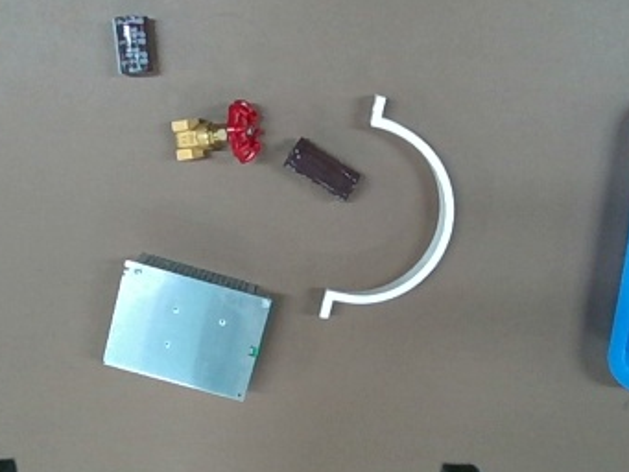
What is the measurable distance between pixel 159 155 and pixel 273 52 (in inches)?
5.30

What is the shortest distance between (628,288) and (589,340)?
69 mm

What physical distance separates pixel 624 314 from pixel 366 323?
22.0cm

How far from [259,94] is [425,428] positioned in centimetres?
34.5

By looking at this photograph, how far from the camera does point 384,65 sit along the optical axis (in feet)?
2.01

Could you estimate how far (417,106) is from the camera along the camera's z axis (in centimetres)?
62.1

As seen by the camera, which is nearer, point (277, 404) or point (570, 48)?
point (570, 48)

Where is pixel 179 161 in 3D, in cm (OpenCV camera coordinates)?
(-12.0, -6.6, 62.8)

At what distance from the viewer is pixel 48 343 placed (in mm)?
657

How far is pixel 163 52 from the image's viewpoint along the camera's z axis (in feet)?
2.00

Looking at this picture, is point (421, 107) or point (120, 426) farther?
point (120, 426)

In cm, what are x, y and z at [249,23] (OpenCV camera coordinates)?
(-5.6, -18.2, 60.6)

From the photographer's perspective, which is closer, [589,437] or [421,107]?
[421,107]

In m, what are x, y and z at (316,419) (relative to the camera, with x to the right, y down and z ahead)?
(0.001, 0.173, 0.676)

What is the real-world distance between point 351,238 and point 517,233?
0.15 metres

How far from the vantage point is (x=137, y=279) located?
0.61 metres

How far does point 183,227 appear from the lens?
2.097ft

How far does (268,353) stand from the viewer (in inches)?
26.08

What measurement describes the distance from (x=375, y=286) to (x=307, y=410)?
135 mm

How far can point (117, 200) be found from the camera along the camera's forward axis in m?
0.63

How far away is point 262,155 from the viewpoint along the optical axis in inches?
24.72
